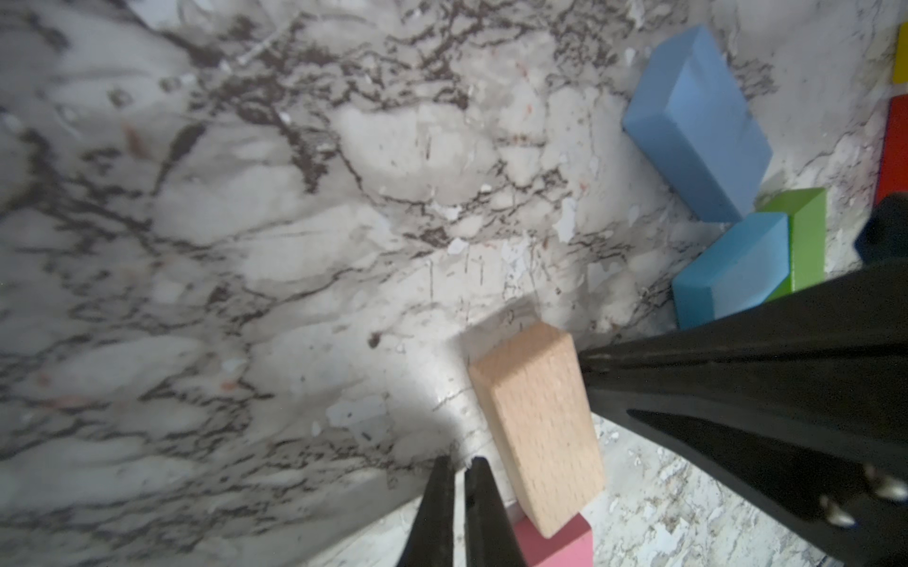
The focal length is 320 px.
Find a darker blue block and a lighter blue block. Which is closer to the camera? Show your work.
Darker blue block: at (698, 123), depth ≈ 10.0 cm
Lighter blue block: at (732, 270), depth ≈ 12.3 cm
Compare the depths: 10.0 < 12.3
Closer to the camera: darker blue block
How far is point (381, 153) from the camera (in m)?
0.077
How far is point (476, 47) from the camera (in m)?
0.082
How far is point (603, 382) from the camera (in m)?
0.093
